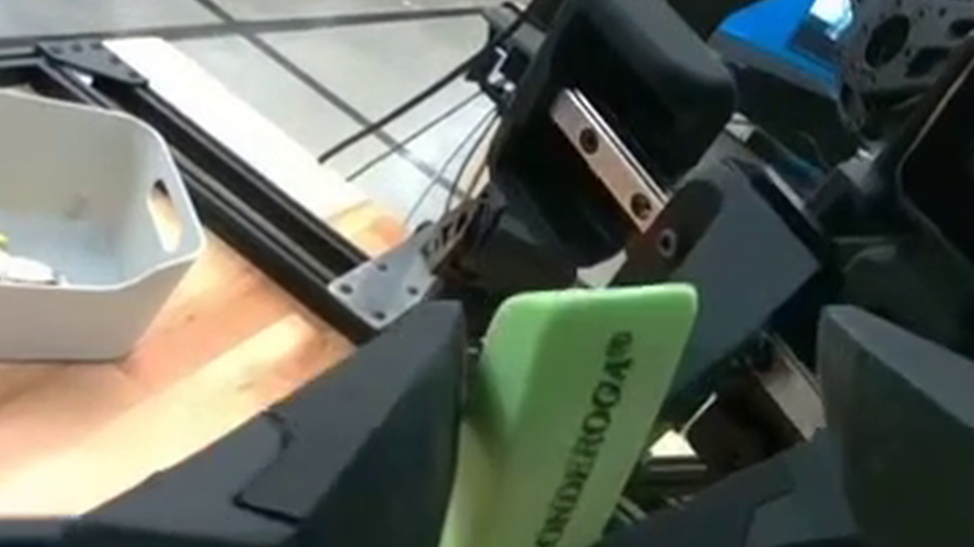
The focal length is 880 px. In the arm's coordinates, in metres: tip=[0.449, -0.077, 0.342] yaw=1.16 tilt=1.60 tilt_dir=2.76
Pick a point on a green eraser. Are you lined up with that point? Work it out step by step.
Green eraser: pixel (583, 349)
Where the gripper would land, going straight down: (644, 338)
Offset right in the image ≈ -0.008 m
Offset up in the image ≈ -0.009 m
Image right, in the arm's axes = (cos(yaw), sin(yaw)) = (cos(1.16), sin(1.16)) = (0.399, 0.917)
Image up, in the arm's axes = (-sin(yaw), cos(yaw)) = (-0.917, 0.399)
Move = offset right × image right + offset up × image up = -0.008 × (0.399, 0.917) + (-0.009) × (-0.917, 0.399) = (0.005, -0.011) m
New position = tip + move = (0.449, -0.077) + (0.005, -0.011) = (0.454, -0.088) m
Length of the move = √(0.005² + (-0.011)²) = 0.012 m
Lined up (within 0.02 m)? 0.012 < 0.02, so yes
